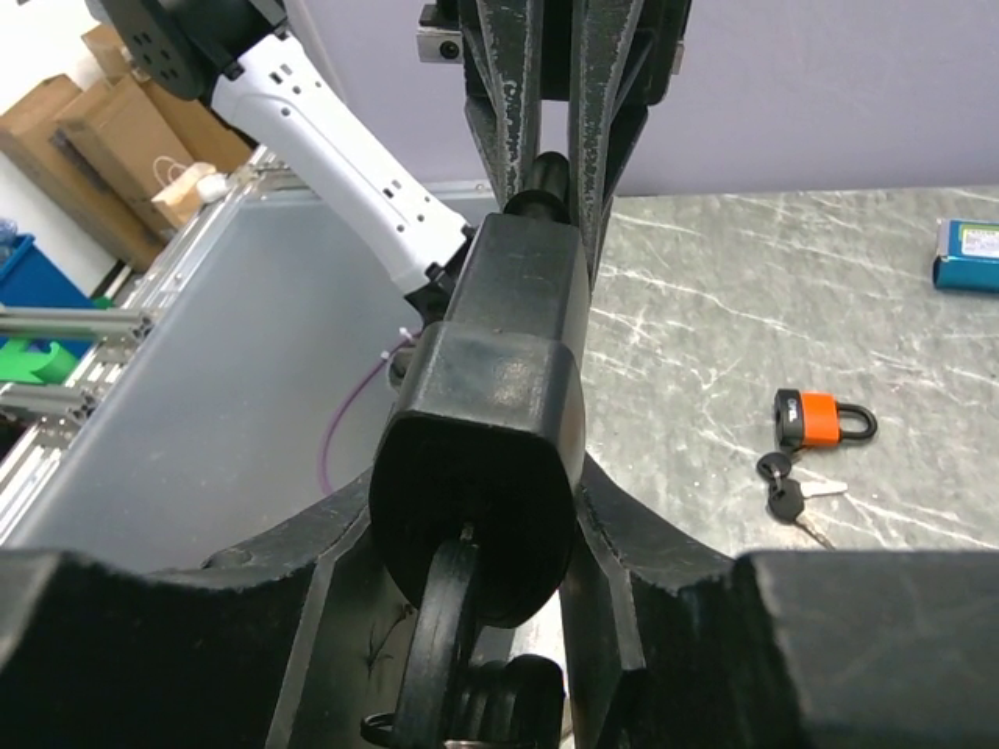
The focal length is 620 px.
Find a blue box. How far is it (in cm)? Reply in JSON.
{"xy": [965, 266], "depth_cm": 50.9}
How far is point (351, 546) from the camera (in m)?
0.080
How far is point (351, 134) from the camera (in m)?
0.442
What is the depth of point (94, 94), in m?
2.024
